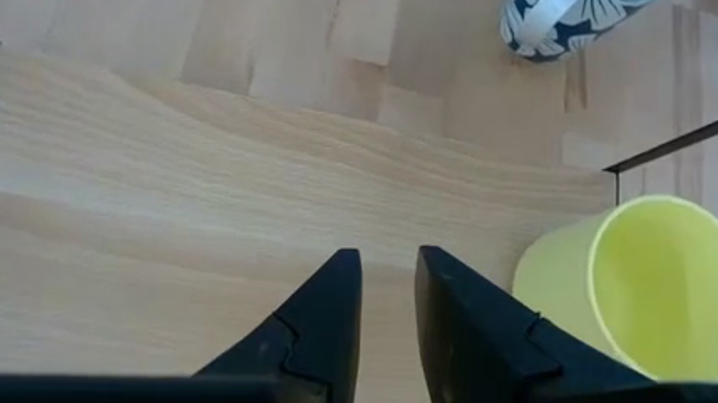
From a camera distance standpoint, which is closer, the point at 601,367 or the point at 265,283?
the point at 601,367

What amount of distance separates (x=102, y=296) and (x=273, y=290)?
0.09m

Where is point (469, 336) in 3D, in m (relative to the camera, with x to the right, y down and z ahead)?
(0.014, 0.018, 0.073)

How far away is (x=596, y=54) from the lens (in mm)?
432

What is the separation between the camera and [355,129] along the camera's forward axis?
13.24 inches

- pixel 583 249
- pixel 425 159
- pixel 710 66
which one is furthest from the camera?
pixel 710 66

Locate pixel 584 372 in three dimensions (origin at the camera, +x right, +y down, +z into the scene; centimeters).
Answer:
(2.5, 1.9, 6.0)

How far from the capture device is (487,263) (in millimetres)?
331

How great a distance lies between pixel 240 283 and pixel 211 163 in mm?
72

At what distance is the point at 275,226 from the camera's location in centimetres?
31.2

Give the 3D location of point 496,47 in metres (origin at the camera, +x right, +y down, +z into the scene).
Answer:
(0.106, -0.119, 0.416)

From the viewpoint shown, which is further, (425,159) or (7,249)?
(425,159)

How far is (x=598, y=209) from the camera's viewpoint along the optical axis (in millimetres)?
352

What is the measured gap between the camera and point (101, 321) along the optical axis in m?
0.28

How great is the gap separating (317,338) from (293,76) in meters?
0.33

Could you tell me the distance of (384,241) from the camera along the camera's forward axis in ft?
1.06

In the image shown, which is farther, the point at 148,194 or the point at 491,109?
the point at 491,109

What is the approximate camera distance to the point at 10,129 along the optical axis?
0.965 ft

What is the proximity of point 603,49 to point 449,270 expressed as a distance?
0.41 metres

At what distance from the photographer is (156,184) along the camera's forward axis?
11.96 inches

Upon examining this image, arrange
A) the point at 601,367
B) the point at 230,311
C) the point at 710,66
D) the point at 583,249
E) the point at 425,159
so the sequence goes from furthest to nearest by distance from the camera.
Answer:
the point at 710,66 → the point at 425,159 → the point at 230,311 → the point at 583,249 → the point at 601,367

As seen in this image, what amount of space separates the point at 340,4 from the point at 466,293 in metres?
0.36

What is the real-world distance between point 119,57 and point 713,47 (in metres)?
0.47
